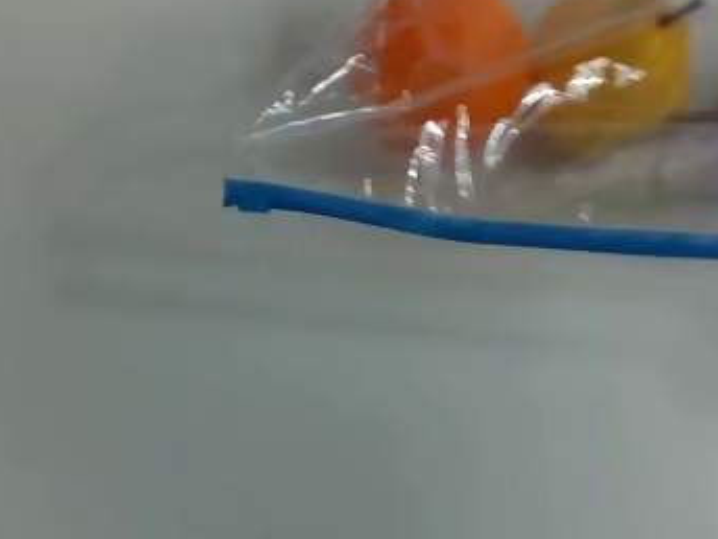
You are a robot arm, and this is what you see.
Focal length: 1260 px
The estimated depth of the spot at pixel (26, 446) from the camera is 49.5 cm.
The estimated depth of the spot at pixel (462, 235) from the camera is 45.3 cm.
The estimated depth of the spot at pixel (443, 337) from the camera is 52.9 cm.
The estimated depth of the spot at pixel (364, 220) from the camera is 44.3 cm.
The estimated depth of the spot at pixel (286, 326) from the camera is 52.7 cm.
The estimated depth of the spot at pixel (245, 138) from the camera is 57.0 cm.
